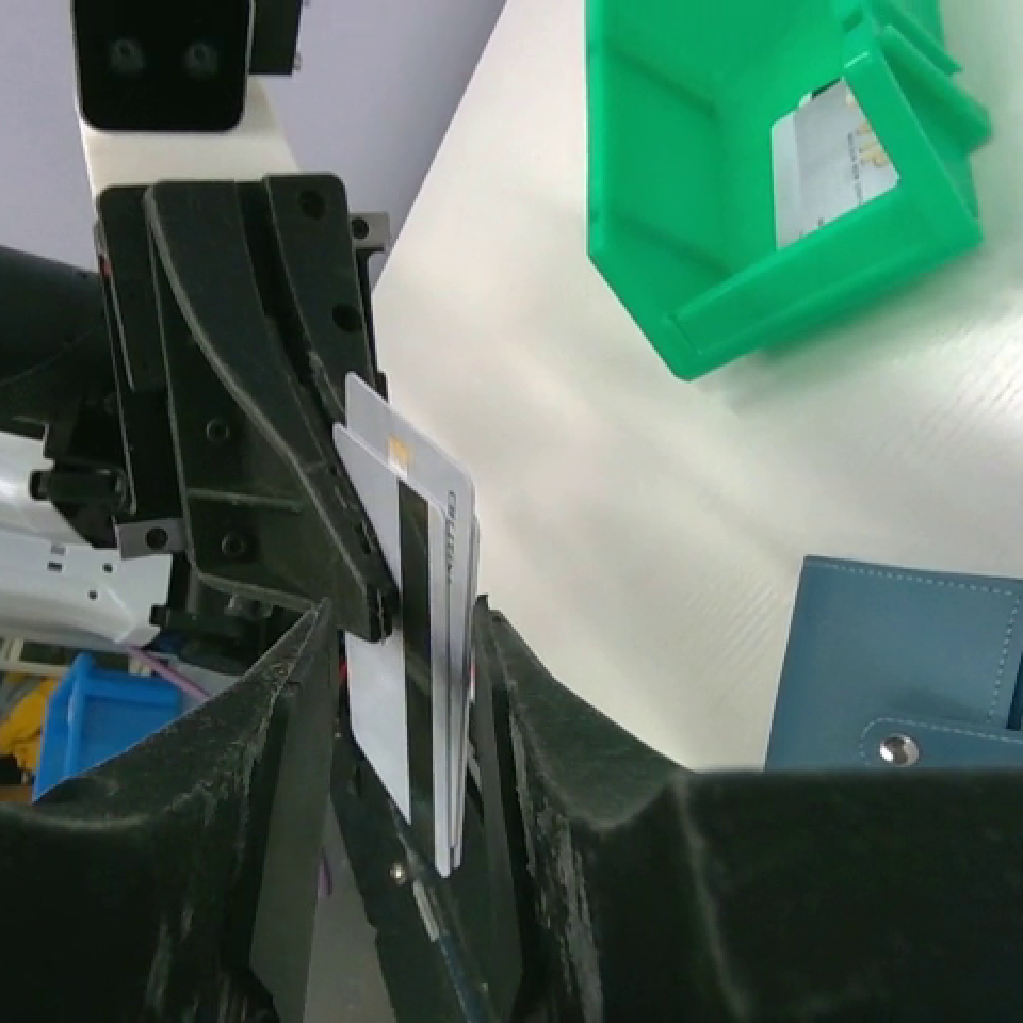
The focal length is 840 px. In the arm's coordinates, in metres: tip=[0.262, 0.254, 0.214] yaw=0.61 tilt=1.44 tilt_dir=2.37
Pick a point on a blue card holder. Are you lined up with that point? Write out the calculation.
Blue card holder: at (913, 666)
Spot straight below the gripper: (434, 633)
Offset right in the image ≈ -0.003 m
Offset up in the image ≈ 0.023 m, ignoring height (the point only appears below the landing spot because of the viewpoint)
Image right, in the arm's axes = (cos(yaw), sin(yaw)) = (cos(0.61), sin(0.61)) = (0.820, 0.573)
Image up, in the arm's axes = (-sin(yaw), cos(yaw)) = (-0.573, 0.820)
Move = offset right × image right + offset up × image up = -0.003 × (0.820, 0.573) + 0.023 × (-0.573, 0.820) = (-0.016, 0.017) m
Goal = tip + move = (0.262, 0.254) + (-0.016, 0.017) = (0.246, 0.271) m
Length of the move = √((-0.016)² + 0.017²) = 0.023 m
Lined up (within 0.02 m)? 0.023 ≥ 0.02, so no
